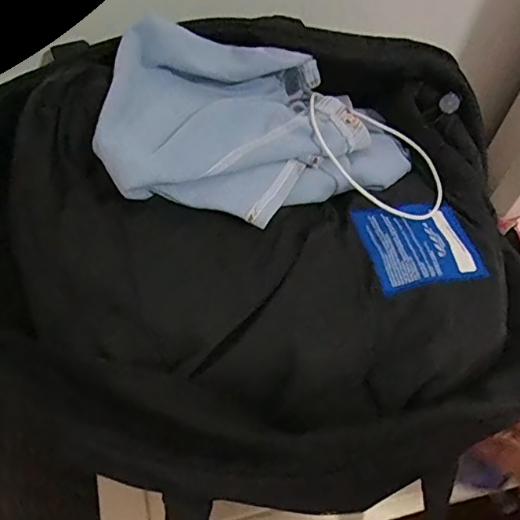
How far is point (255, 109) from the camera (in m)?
0.34
